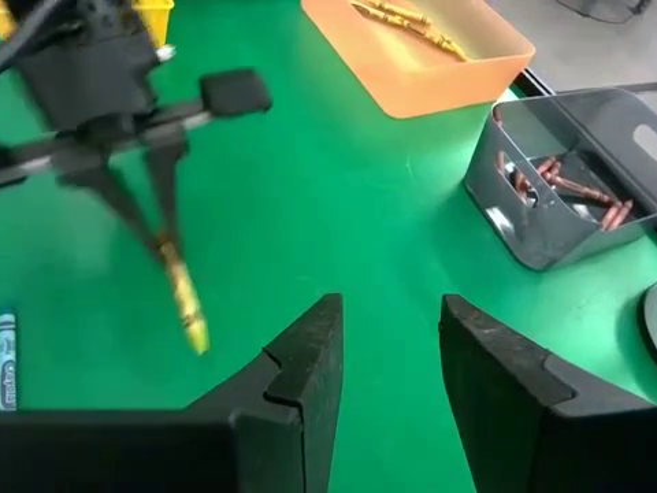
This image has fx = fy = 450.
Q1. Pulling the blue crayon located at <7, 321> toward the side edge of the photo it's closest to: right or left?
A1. Left.

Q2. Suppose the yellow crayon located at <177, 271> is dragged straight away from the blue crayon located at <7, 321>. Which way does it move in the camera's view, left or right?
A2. Right.

